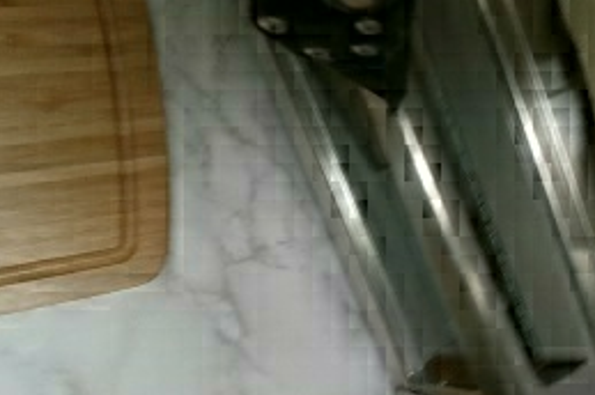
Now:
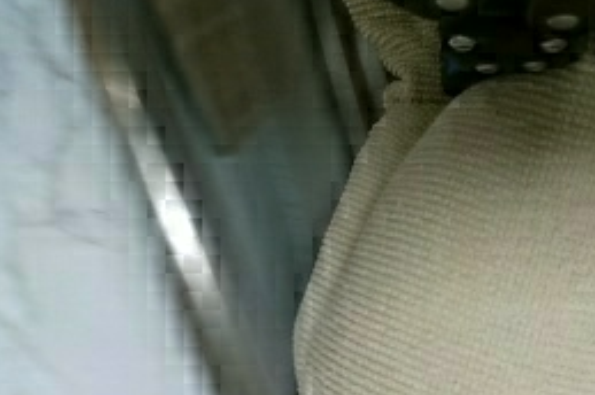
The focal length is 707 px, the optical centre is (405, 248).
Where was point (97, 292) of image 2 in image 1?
[289, 308]
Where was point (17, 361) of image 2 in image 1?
[240, 368]
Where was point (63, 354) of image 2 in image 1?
[271, 359]
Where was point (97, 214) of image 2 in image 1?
[282, 247]
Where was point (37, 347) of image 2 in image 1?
[253, 356]
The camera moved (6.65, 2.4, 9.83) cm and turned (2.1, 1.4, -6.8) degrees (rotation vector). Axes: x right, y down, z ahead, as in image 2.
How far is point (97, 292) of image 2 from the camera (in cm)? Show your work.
In image 1: (289, 308)
Lens distortion: small
Without the rotation = (289, 308) rotated by (-2.1, -1.4, 6.8) degrees = (263, 319)
Parallax in x = 263 − 97 = 166 px
Pixels from centre = 263 − 405 = -142 px
Depth = (focal length × move right − pixels from centre × move ahead) ÷ parallax = (707 × 6.65 − (-142) × 9.83) ÷ 166 = (4701.55 − (-1395.86)) ÷ 166 = 6097.41 ÷ 166 = 36.7 cm
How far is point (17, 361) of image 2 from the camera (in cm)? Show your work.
In image 1: (240, 368)
Lens distortion: small
Without the rotation = (240, 368) rotated by (-2.1, -1.4, 6.8) degrees = (206, 374)
Parallax in x = 206 − 17 = 189 px
Pixels from centre = 206 − 405 = -199 px
Depth = (focal length × move right − pixels from centre × move ahead) ÷ parallax = (707 × 6.65 − (-199) × 9.83) ÷ 189 = (4701.55 − (-1956.17)) ÷ 189 = 6657.72 ÷ 189 = 35.2 cm
